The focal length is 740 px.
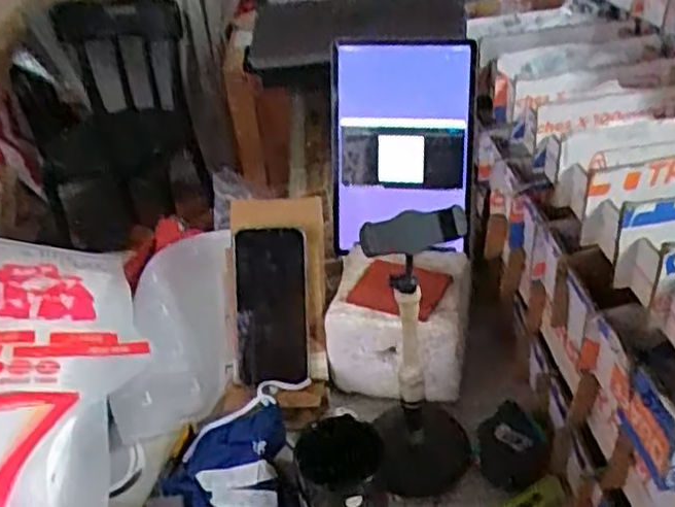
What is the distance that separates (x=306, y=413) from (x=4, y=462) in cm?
29.4

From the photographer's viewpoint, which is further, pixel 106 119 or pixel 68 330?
pixel 106 119

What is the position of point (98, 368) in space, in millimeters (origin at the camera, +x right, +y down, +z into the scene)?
(-251, 121, 786)

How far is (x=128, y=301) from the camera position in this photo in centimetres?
93.6

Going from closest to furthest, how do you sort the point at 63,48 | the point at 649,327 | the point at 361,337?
the point at 649,327, the point at 361,337, the point at 63,48

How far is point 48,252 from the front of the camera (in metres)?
0.96

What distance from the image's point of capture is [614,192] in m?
0.59

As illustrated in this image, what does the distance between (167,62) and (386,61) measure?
1.76m

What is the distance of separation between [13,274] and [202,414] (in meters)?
0.29

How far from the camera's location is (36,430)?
0.68 m

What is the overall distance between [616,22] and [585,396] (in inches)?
19.35

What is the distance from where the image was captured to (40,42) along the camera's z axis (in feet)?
8.31

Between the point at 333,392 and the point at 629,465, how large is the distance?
36.4 centimetres

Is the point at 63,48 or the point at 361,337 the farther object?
the point at 63,48

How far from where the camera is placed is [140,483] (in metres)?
0.79

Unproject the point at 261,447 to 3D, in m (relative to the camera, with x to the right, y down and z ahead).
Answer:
(-0.071, 0.184, 0.702)

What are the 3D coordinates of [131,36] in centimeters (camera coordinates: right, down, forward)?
(-67.2, -70.6, 243.6)

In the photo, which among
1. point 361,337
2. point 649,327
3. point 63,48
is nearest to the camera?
point 649,327

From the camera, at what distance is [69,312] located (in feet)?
2.78

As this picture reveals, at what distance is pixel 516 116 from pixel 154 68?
193.6cm

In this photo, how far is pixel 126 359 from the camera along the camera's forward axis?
810mm

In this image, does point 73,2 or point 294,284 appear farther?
point 73,2

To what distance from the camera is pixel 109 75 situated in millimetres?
2544
